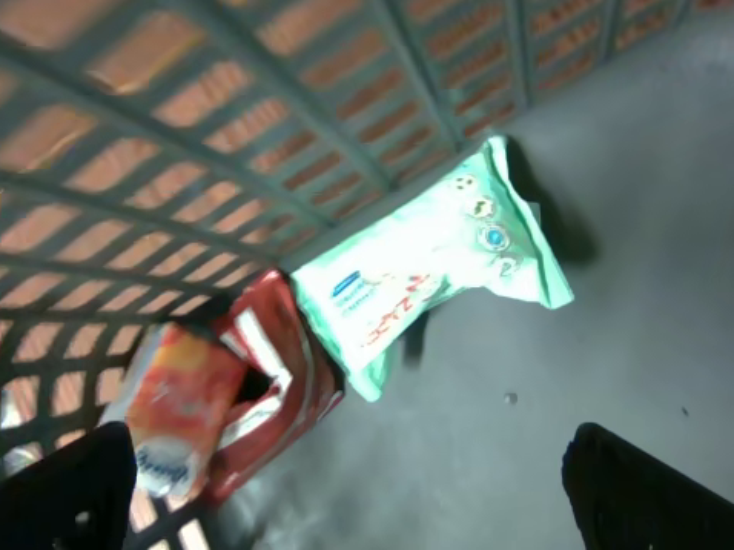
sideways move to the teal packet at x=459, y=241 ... 5 centimeters to the right
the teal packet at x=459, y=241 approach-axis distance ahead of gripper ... 13 centimeters
